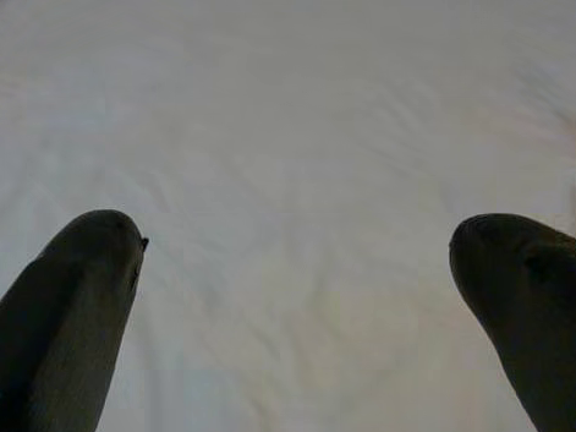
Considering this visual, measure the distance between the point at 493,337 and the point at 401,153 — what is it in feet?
1.018

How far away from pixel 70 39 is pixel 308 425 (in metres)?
0.440

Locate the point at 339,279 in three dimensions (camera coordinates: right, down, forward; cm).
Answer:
(3.0, 3.7, 29.4)

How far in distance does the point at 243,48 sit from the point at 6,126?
0.242 metres

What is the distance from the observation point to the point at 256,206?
1.091ft

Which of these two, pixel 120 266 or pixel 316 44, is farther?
pixel 316 44

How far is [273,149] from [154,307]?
0.535 feet

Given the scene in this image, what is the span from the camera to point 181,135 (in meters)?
0.383

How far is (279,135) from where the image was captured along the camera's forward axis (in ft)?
1.296

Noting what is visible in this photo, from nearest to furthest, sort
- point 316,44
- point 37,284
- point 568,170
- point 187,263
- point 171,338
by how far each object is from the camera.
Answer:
point 37,284, point 171,338, point 187,263, point 568,170, point 316,44

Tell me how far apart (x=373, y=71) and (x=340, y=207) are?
0.209 metres

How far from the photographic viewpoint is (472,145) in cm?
40.8

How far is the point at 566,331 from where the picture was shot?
72 mm

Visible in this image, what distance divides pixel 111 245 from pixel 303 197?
26.1 centimetres

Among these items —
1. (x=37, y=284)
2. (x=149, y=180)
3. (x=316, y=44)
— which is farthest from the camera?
(x=316, y=44)

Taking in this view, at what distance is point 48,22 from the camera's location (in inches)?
20.01

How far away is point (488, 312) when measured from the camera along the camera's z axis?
9.4cm

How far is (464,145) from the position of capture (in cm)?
40.7

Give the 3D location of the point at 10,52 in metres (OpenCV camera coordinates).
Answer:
(-0.268, -0.158, 0.455)

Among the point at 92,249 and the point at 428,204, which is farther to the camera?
the point at 428,204

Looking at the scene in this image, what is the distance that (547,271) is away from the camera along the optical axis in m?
0.076

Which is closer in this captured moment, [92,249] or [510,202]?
[92,249]

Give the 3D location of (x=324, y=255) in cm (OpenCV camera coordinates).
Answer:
(2.2, 2.4, 30.7)
